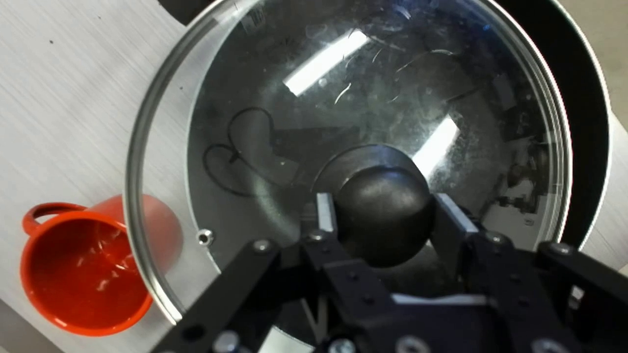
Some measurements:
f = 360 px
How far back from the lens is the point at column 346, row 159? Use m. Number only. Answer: 0.176
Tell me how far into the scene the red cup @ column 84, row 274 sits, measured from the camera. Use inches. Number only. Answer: 12.1
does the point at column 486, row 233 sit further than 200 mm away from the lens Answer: no
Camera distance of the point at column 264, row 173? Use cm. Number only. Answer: 20.5
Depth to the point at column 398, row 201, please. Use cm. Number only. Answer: 15.7
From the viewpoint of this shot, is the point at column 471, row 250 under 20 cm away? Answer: yes
